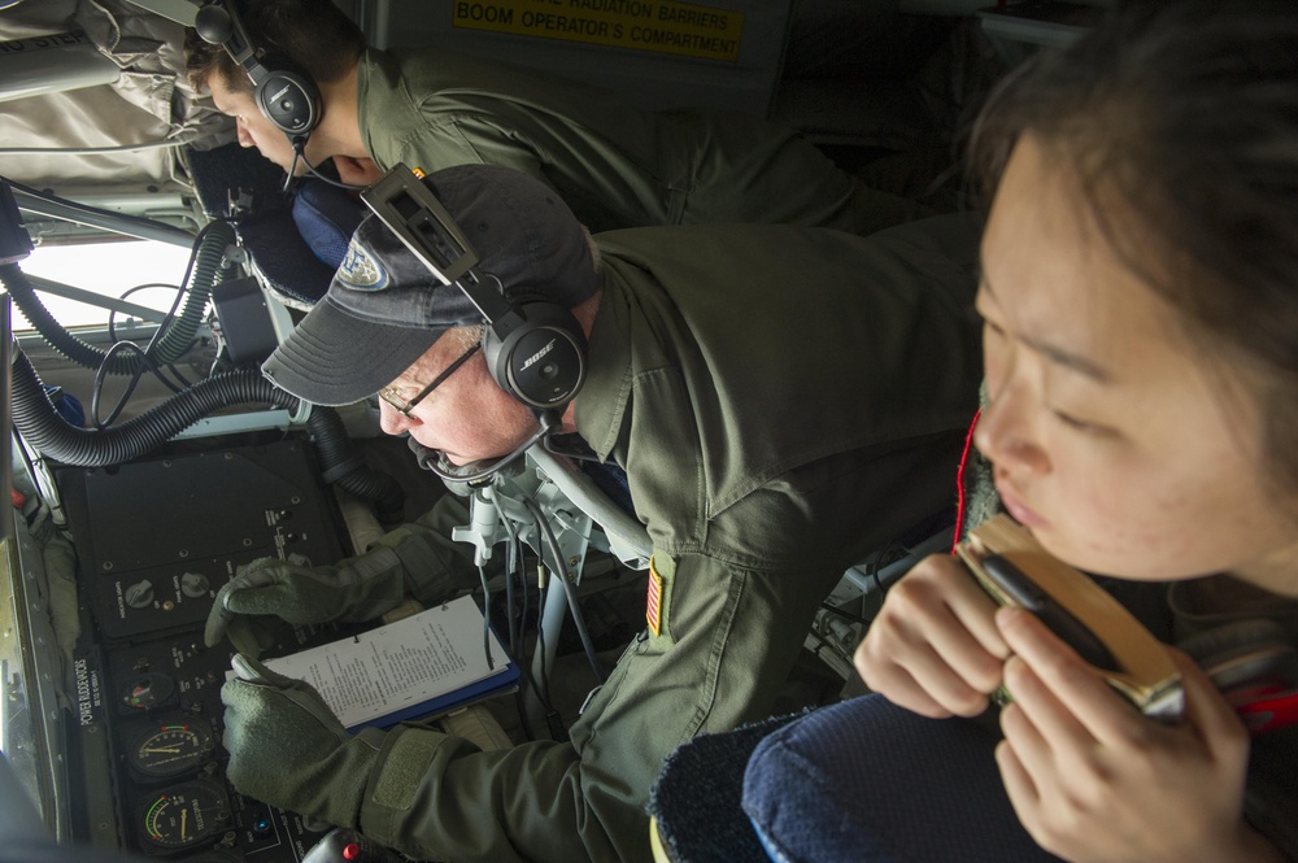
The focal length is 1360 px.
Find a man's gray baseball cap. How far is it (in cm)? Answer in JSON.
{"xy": [416, 297], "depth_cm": 99.3}
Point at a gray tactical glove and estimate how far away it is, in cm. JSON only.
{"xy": [332, 587], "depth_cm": 123.7}
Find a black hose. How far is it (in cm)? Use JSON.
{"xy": [181, 419], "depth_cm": 132.7}
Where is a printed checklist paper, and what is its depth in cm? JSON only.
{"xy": [405, 666], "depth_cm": 121.6}
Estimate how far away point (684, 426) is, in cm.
102.2
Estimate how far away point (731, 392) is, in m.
1.007
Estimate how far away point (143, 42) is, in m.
1.243
